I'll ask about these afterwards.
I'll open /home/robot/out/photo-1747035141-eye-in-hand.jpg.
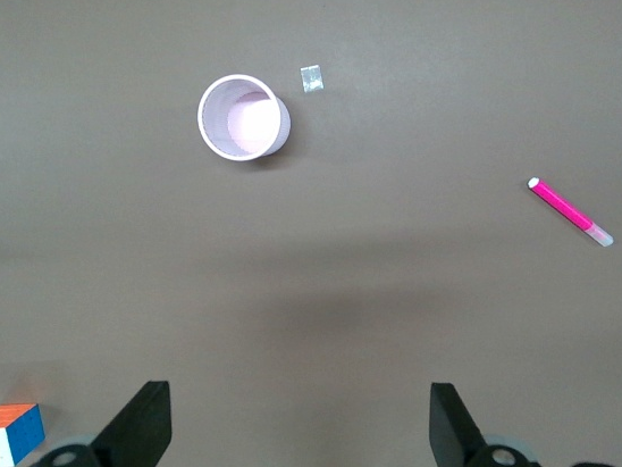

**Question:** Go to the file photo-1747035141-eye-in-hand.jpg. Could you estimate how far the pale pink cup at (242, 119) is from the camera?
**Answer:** Roughly 55.8 cm.

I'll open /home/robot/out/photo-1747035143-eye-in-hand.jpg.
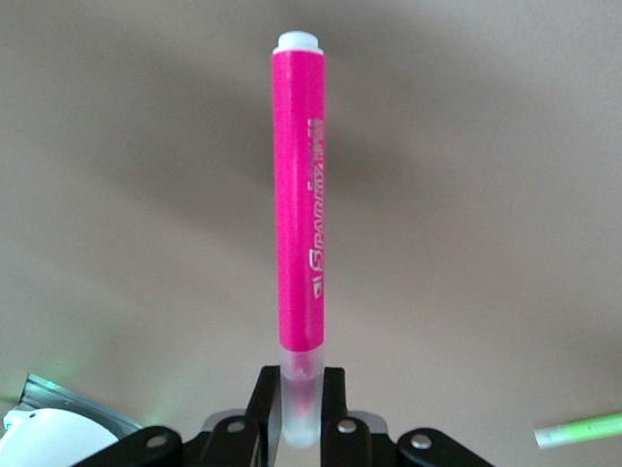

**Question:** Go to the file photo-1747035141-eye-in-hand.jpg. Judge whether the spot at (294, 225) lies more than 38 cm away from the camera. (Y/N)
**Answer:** Y.

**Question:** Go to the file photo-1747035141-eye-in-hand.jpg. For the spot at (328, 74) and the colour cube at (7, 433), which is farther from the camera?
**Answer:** The colour cube at (7, 433).

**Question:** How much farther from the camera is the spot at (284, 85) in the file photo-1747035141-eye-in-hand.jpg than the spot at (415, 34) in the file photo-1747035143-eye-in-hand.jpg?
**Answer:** 26.9 cm.

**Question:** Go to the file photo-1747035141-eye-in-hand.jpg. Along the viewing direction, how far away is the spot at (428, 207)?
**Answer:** Roughly 56.1 cm.

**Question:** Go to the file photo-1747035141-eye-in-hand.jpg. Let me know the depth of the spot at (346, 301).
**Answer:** Roughly 60.0 cm.

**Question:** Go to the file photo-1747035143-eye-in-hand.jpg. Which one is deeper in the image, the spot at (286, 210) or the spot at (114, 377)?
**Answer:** The spot at (114, 377).

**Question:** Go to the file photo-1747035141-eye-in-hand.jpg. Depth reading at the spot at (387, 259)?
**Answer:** Roughly 58.2 cm.

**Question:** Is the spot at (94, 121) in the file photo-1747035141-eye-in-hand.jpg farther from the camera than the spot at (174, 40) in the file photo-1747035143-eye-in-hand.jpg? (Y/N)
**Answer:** Y.

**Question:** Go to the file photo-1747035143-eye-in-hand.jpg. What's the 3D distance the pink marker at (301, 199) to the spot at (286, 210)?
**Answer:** Roughly 0.6 cm.

